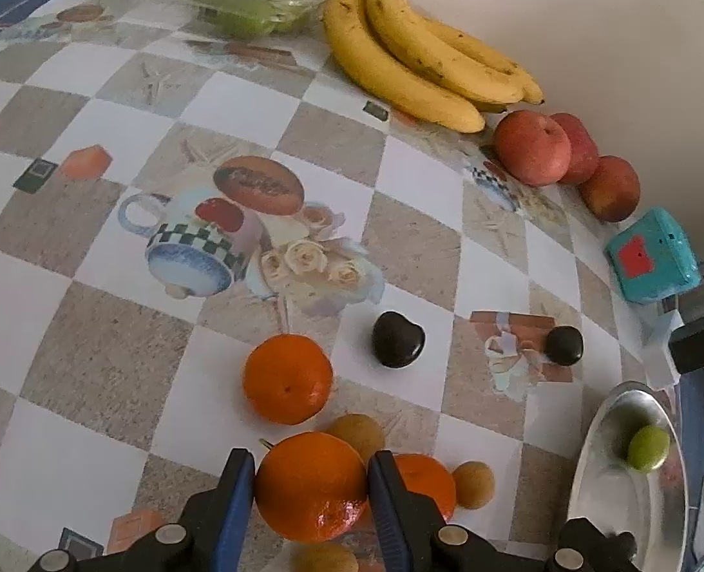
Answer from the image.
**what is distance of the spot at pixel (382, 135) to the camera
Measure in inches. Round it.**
11 inches

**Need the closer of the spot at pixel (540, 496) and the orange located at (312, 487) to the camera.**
The orange located at (312, 487)

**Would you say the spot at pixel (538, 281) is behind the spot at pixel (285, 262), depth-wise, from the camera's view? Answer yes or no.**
Yes

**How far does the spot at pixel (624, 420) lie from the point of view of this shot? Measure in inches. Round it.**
10 inches

